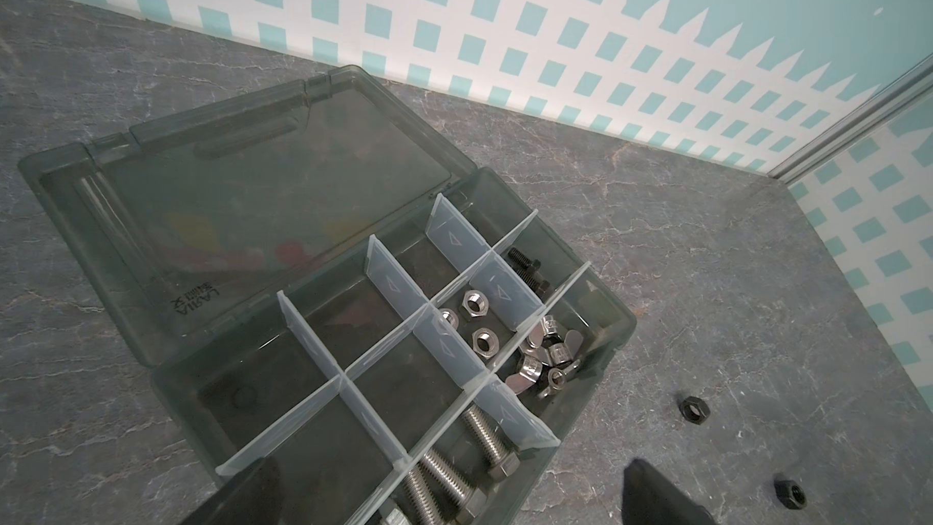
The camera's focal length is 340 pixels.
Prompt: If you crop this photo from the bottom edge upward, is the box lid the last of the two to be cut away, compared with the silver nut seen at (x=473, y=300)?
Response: yes

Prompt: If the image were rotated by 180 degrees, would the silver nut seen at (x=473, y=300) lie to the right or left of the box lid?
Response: left

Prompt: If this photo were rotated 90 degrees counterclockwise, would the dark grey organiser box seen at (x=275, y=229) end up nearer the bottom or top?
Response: bottom

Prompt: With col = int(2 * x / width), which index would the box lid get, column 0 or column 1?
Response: column 0

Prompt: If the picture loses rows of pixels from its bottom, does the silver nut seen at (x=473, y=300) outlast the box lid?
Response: no

